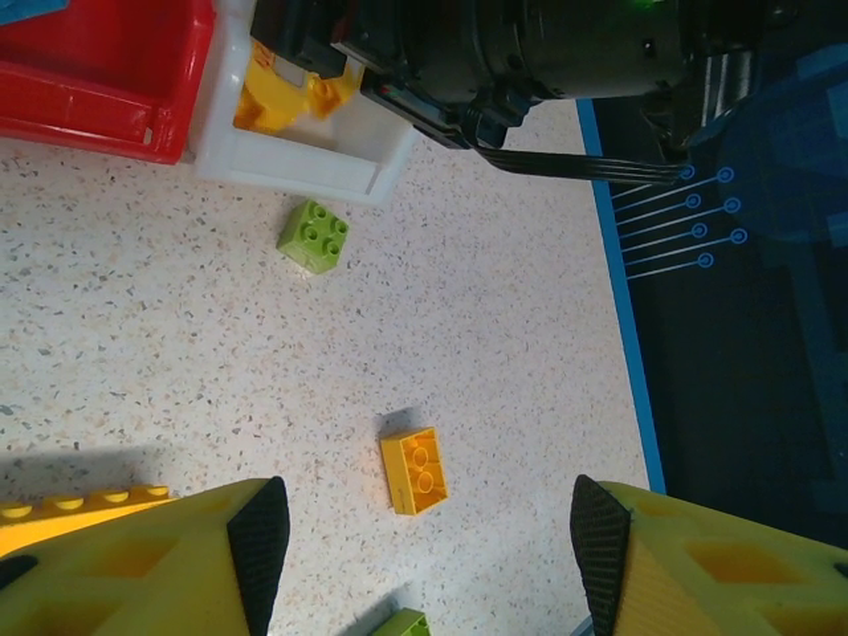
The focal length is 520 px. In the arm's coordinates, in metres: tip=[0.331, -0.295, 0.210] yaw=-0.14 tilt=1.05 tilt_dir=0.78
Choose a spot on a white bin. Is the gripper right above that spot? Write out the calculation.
White bin: at (298, 151)
Where the gripper would land: (108, 482)
Offset right in the image ≈ 0.052 m
Offset up in the image ≈ 0.171 m
Image right, in the arm's axes = (cos(yaw), sin(yaw)) = (cos(-0.14), sin(-0.14)) = (0.990, -0.140)
Image up, in the arm's axes = (-sin(yaw), cos(yaw)) = (0.140, 0.990)
Move = offset right × image right + offset up × image up = 0.052 × (0.990, -0.140) + 0.171 × (0.140, 0.990) = (0.075, 0.162) m
Target = tip + move = (0.331, -0.295) + (0.075, 0.162) = (0.406, -0.133) m
Distance to move = √(0.075² + 0.162²) = 0.179 m
Lined up (within 0.02 m)? 0.179 ≥ 0.02, so no
